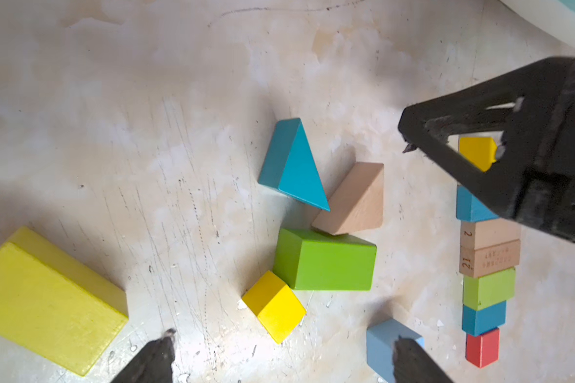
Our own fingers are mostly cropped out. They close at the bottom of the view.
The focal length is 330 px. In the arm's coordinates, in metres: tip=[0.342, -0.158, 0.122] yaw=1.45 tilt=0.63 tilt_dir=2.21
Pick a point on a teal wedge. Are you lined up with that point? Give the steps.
Teal wedge: pixel (292, 168)
Going straight down, the gripper lands at: (190, 258)
Error right in the picture ≈ 0.051 m
Error up in the picture ≈ 0.050 m
Picture right, in the arm's axes = (cos(yaw), sin(yaw)) = (cos(1.45), sin(1.45)) = (0.121, 0.993)
Picture up, in the arm's axes = (-sin(yaw), cos(yaw)) = (-0.993, 0.121)
Move = error right × picture right + error up × picture up = 0.051 × (0.121, 0.993) + 0.050 × (-0.993, 0.121) = (-0.043, 0.057) m
New position = tip + move = (0.342, -0.158) + (-0.043, 0.057) = (0.299, -0.101) m
Distance to move = √((-0.043)² + 0.057²) = 0.071 m
Lined up (within 0.02 m)? 0.071 ≥ 0.02, so no
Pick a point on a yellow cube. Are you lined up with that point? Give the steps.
Yellow cube: pixel (274, 307)
Going straight down, the gripper lands at: (190, 258)
Error right in the picture ≈ 0.042 m
Error up in the picture ≈ -0.027 m
Picture right, in the arm's axes = (cos(yaw), sin(yaw)) = (cos(1.45), sin(1.45)) = (0.121, 0.993)
Picture up, in the arm's axes = (-sin(yaw), cos(yaw)) = (-0.993, 0.121)
Move = error right × picture right + error up × picture up = 0.042 × (0.121, 0.993) + (-0.027) × (-0.993, 0.121) = (0.032, 0.038) m
New position = tip + move = (0.342, -0.158) + (0.032, 0.038) = (0.374, -0.120) m
Distance to move = √(0.032² + 0.038²) = 0.050 m
Lined up (within 0.02 m)? 0.050 ≥ 0.02, so no
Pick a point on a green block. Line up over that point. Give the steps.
Green block: pixel (324, 258)
Going straight down, the gripper lands at: (190, 258)
Error right in the picture ≈ 0.074 m
Error up in the picture ≈ -0.003 m
Picture right, in the arm's axes = (cos(yaw), sin(yaw)) = (cos(1.45), sin(1.45)) = (0.121, 0.993)
Picture up, in the arm's axes = (-sin(yaw), cos(yaw)) = (-0.993, 0.121)
Move = error right × picture right + error up × picture up = 0.074 × (0.121, 0.993) + (-0.003) × (-0.993, 0.121) = (0.012, 0.073) m
New position = tip + move = (0.342, -0.158) + (0.012, 0.073) = (0.354, -0.085) m
Distance to move = √(0.012² + 0.073²) = 0.074 m
Already lined up (within 0.02 m)? 0.074 ≥ 0.02, so no
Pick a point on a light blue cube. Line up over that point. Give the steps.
Light blue cube: pixel (383, 345)
Going straight down, the gripper lands at: (190, 258)
Error right in the picture ≈ 0.136 m
Error up in the picture ≈ -0.077 m
Picture right, in the arm's axes = (cos(yaw), sin(yaw)) = (cos(1.45), sin(1.45)) = (0.121, 0.993)
Picture up, in the arm's axes = (-sin(yaw), cos(yaw)) = (-0.993, 0.121)
Move = error right × picture right + error up × picture up = 0.136 × (0.121, 0.993) + (-0.077) × (-0.993, 0.121) = (0.093, 0.126) m
New position = tip + move = (0.342, -0.158) + (0.093, 0.126) = (0.435, -0.032) m
Distance to move = √(0.093² + 0.126²) = 0.157 m
Already lined up (within 0.02 m)? 0.157 ≥ 0.02, so no
